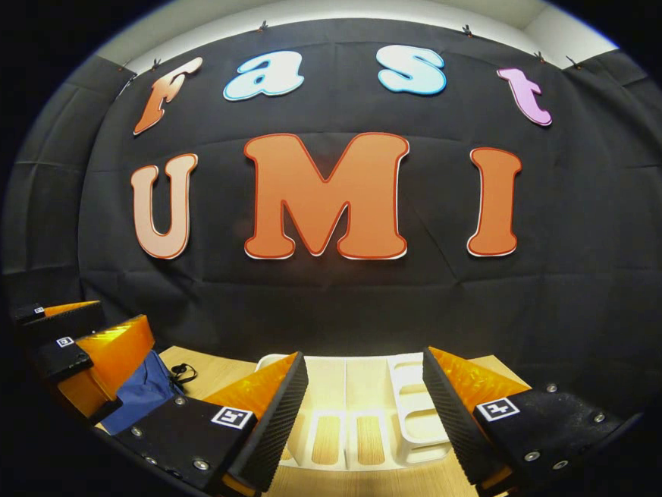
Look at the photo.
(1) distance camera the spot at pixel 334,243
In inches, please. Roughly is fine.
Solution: 20 inches
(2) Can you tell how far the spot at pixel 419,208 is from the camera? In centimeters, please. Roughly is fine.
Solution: 48 centimeters
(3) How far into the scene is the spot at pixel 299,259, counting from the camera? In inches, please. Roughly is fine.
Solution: 21 inches
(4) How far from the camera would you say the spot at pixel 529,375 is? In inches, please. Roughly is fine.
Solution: 21 inches
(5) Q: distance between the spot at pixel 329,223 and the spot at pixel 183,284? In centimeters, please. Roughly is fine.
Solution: 45 centimeters
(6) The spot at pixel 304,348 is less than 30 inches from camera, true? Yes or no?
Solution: yes
